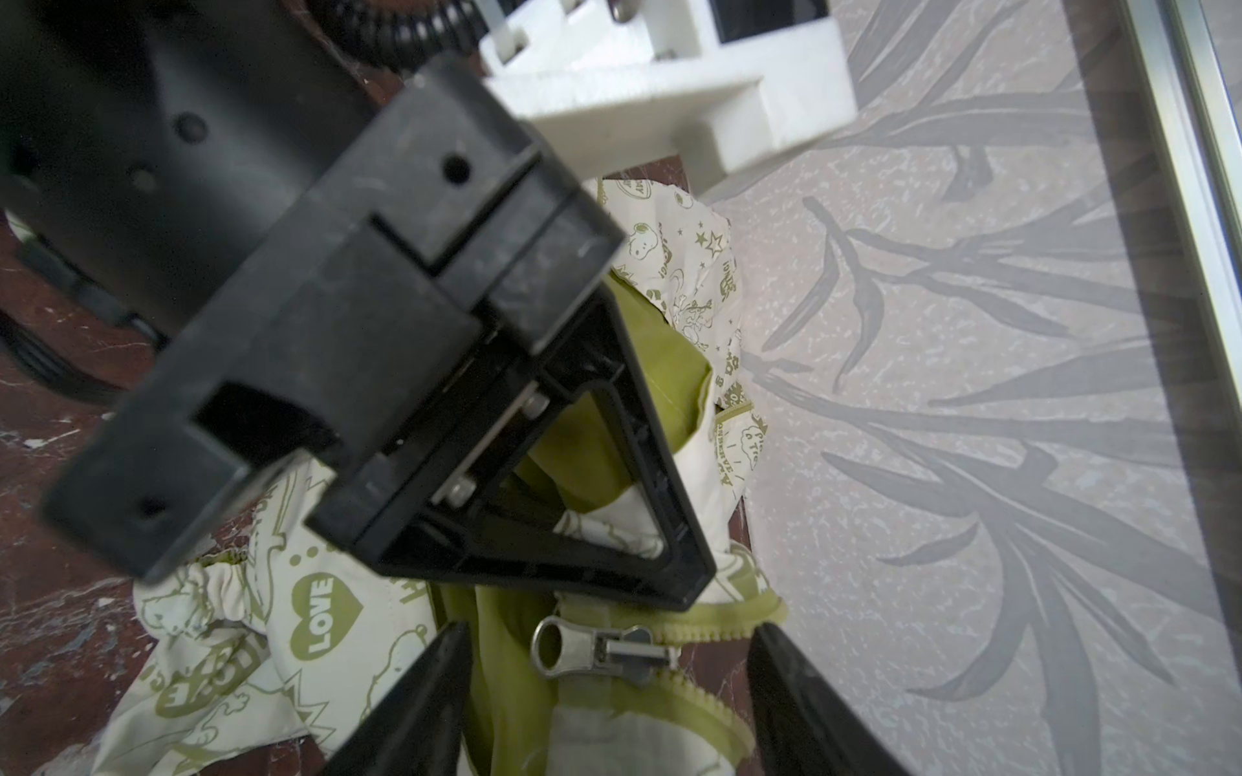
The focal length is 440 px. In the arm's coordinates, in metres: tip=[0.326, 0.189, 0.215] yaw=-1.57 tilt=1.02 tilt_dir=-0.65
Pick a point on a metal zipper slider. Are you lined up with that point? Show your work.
Metal zipper slider: pixel (605, 653)
Where the gripper would land, going straight down: (537, 625)
Error right in the image ~ 0.009 m
Error up in the image ~ -0.005 m
Image right, in the arm's axes = (cos(yaw), sin(yaw)) = (cos(-1.57), sin(-1.57)) = (0.001, -1.000)
Image up, in the arm's axes = (-sin(yaw), cos(yaw)) = (1.000, 0.001)
Move = error right * image right + error up * image up = 0.009 * (0.001, -1.000) + (-0.005) * (1.000, 0.001) = (-0.005, -0.009) m
New position = tip + move = (0.326, 0.189) + (-0.005, -0.009) = (0.321, 0.180) m
Distance to move = sqrt((-0.005)**2 + (-0.009)**2) = 0.010 m
Lined up (within 0.02 m)? 0.010 < 0.02, so yes
